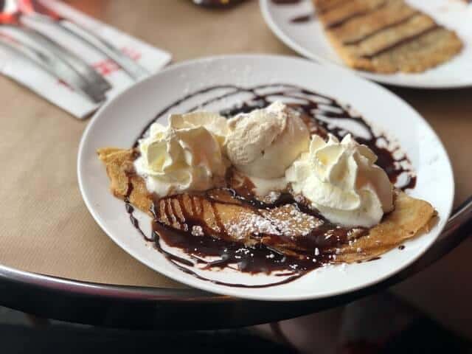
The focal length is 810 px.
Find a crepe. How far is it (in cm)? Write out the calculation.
Pixel: (263, 218)
Edge pixels: (113, 189), (425, 230)
Size in the image = √((425 - 113)² + (230 - 189)²) = 315 px
Physical size ≈ 21.2 cm
Distance = focal length · physical size / size in the image = 810 · 21.2 / 315 = 54.5 cm
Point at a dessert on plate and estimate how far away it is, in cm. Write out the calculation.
Pixel: (263, 192)
Edge pixels: (107, 172), (431, 216)
Size in the image = √((431 - 107)² + (216 - 172)²) = 327 px
Physical size ≈ 22.3 cm
Distance = focal length · physical size / size in the image = 810 · 22.3 / 327 = 55.2 cm
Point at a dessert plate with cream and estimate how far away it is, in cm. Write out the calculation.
Pixel: (266, 176)
Edge pixels: (80, 161), (452, 194)
Size in the image = √((452 - 80)² + (194 - 161)²) = 373 px
Physical size ≈ 25.7 cm
Distance = focal length · physical size / size in the image = 810 · 25.7 / 373 = 55.8 cm
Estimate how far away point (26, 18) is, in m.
0.736
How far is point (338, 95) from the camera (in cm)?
65.7
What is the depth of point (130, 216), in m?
0.538
